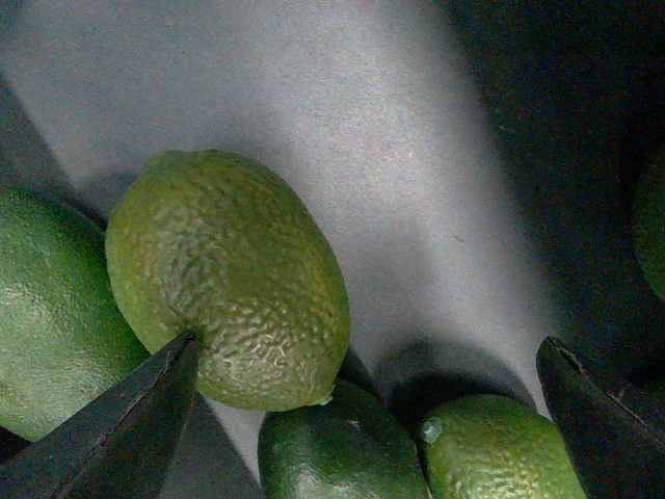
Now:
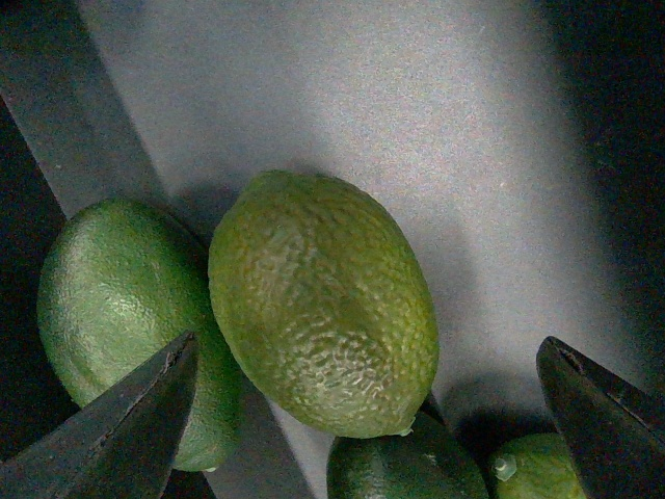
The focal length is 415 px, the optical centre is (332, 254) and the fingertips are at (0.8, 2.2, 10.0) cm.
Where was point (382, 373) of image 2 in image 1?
[280, 338]
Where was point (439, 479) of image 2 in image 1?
[362, 444]
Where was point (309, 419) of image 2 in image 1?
[215, 393]
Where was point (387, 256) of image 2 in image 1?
[276, 222]
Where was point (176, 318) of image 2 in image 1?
[71, 304]
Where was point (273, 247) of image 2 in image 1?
[158, 222]
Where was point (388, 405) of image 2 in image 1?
[292, 372]
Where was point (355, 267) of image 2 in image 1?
[242, 234]
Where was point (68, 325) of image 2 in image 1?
out of view
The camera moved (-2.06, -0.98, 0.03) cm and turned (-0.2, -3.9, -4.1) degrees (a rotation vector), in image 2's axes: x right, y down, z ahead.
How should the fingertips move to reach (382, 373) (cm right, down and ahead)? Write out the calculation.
In image 1: (280, 338)
Lens distortion: small
Without the rotation = (280, 338) rotated by (0.2, 3.9, 4.1) degrees = (303, 333)
Shift in x = 303 − 382 = -79 px
Pixels from centre = 303 − 332 = -29 px
Depth = (focal length × move right − pixels from centre × move ahead) / shift = (415 × (-2.06) − (-29) × 0.03) / (-79) = (-854.9 − (-0.87)) / (-79) = -854.03 / (-79) = 10.8 cm
Right of the camera = (x − centre x) × depth / focal length = (382 − 332) × 10.8 / 415 = 1.3 cm
Down from the camera = (y − centre y) × depth / focal length = (373 − 254) × 10.8 / 415 = 3.1 cm
From the fingertips = (right, down, depth) − fingertips = (1.3, 3.1, 10.8) − (0.8, 2.2, 10.0) = (0.5, 0.9, 0.8) cm
Would closing now pinch that exact spot? maybe
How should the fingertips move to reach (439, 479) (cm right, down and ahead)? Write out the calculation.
In image 1: (362, 444)
Lens distortion: small
Without the rotation = (362, 444) rotated by (0.2, 3.9, 4.1) degrees = (377, 446)
Shift in x = 377 − 439 = -62 px
Pixels from centre = 377 − 332 = 45 px
Depth = (focal length × move right − pixels from centre × move ahead) / shift = (415 × (-2.06) − 45 × 0.03) / (-62) = (-854.9 − 1.35) / (-62) = -856.25 / (-62) = 13.8 cm
Right of the camera = (x − centre x) × depth / focal length = (439 − 332) × 13.8 / 415 = 3.6 cm
Down from the camera = (y − centre y) × depth / focal length = (479 − 254) × 13.8 / 415 = 7.5 cm
From the fingertips = (right, down, depth) − fingertips = (3.6, 7.5, 13.8) − (0.8, 2.2, 10.0) = (2.8, 5.3, 3.8) cm
Would closing now pinch that exact spot? no
